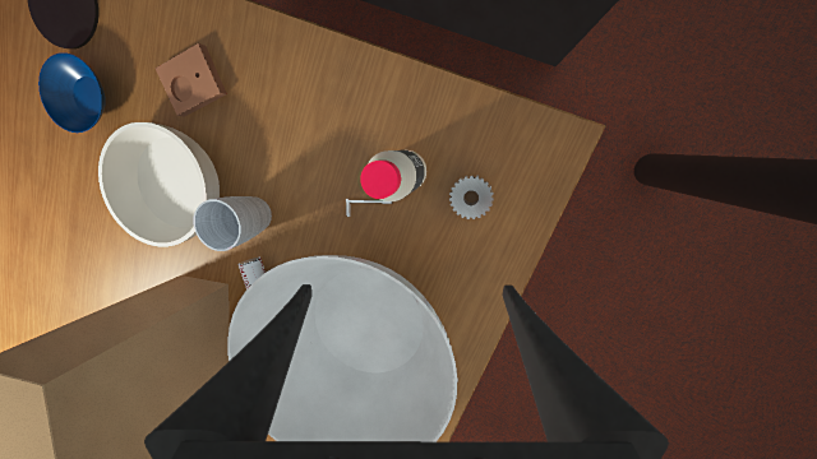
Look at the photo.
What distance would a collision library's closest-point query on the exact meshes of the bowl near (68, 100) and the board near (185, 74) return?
about 67 millimeters
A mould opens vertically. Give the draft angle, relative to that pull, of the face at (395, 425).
about 23°
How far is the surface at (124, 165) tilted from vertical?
about 22°
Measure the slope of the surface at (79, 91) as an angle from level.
about 1°
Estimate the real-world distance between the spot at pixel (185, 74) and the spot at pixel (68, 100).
about 173 millimeters
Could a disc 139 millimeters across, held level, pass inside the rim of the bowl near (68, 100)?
no
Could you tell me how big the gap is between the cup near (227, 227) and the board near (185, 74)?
about 110 millimeters
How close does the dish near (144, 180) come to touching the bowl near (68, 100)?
about 34 millimeters
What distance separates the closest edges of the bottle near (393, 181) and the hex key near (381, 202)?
about 13 millimeters
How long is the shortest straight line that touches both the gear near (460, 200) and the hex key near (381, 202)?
about 63 millimeters
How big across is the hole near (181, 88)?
about 27 millimeters
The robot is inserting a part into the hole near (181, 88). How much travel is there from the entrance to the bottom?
about 5 millimeters
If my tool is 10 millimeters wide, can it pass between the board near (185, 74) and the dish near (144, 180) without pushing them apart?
yes
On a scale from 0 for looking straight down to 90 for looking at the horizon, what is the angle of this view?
about 17°
